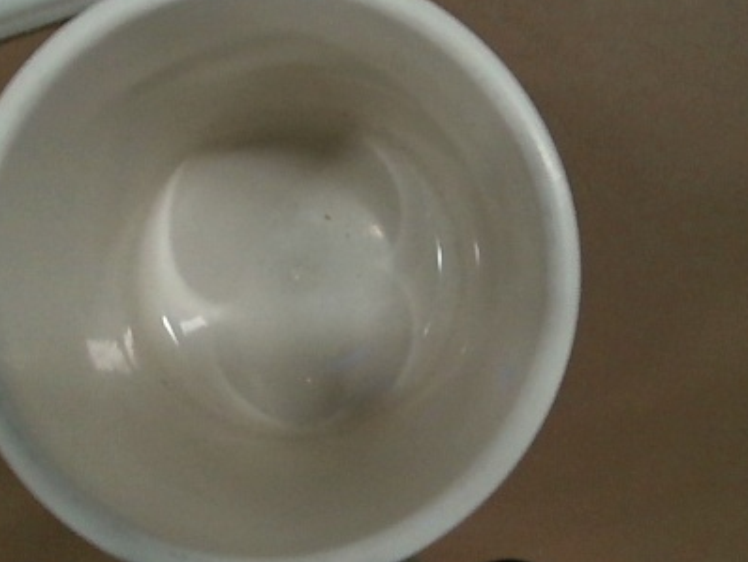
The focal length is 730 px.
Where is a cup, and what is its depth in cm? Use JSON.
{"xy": [264, 273], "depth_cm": 18.7}
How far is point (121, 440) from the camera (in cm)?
14.6
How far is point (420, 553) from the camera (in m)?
0.227
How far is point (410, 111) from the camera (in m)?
0.157
